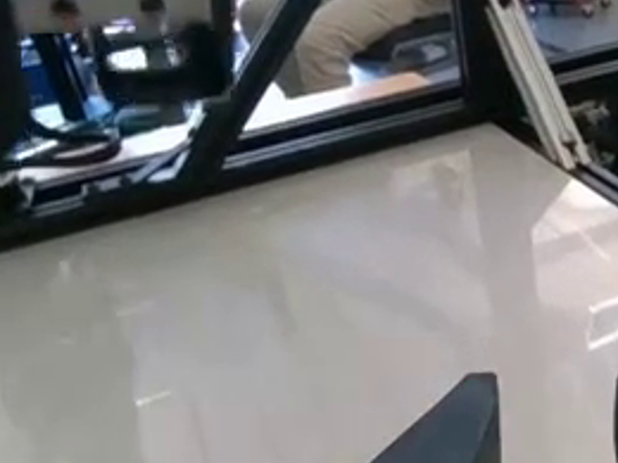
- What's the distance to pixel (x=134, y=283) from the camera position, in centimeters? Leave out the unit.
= 47.5
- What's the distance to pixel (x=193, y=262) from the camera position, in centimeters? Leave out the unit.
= 48.6
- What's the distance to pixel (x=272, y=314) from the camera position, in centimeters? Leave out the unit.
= 41.3
